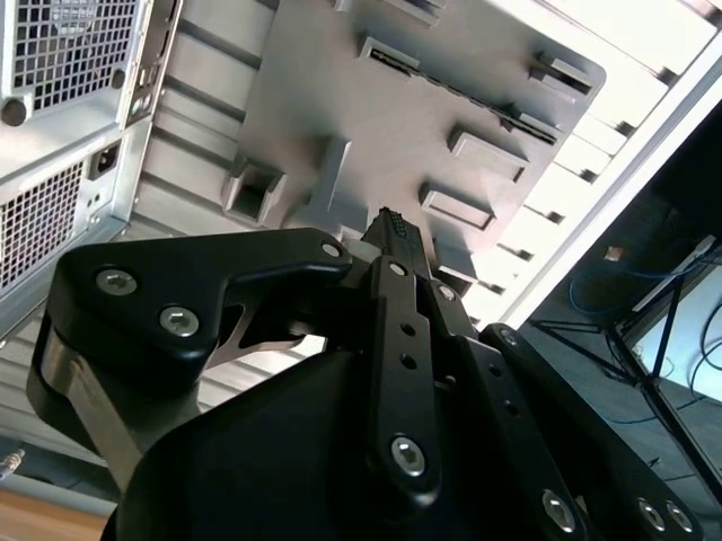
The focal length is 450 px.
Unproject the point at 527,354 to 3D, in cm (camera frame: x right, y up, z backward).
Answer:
(4.4, -2.3, -11.7)

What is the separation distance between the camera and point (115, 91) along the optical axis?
24.7 cm

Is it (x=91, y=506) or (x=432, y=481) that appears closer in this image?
(x=432, y=481)

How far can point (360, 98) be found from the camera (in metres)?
0.308

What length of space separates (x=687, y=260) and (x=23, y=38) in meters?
1.253

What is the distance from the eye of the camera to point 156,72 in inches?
11.49

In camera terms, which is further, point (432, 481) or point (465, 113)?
point (465, 113)

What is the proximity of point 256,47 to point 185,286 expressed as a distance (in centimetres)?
26.7

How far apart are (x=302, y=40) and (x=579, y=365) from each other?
1.542 metres

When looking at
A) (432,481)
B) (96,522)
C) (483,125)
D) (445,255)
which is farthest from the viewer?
(96,522)

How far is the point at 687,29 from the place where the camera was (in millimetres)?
283

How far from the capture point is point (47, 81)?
7.36 inches

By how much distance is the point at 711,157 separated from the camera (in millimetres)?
1039

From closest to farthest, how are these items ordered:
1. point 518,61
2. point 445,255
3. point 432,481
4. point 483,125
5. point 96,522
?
point 432,481 < point 518,61 < point 483,125 < point 445,255 < point 96,522

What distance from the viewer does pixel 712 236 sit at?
39.34 inches

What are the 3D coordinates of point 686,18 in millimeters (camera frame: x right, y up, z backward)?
(207, 157, -280)

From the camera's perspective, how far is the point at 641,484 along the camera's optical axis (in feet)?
0.277

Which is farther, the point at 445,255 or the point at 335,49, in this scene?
the point at 445,255

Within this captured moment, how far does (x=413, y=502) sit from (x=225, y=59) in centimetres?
31.7

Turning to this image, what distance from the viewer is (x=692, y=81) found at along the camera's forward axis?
0.980 feet

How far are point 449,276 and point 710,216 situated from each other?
957mm

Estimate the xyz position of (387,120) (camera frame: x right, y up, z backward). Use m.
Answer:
(0.020, 0.104, -0.315)
